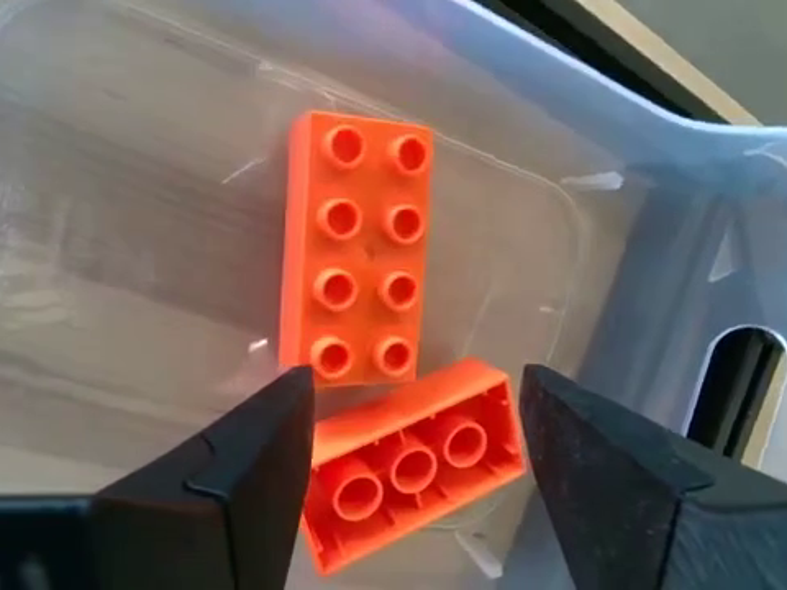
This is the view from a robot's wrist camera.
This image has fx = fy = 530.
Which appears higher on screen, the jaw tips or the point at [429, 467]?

the jaw tips

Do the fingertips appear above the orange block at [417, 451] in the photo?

yes

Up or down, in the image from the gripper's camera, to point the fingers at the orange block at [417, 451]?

down

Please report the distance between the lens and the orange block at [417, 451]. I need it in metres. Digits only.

0.143

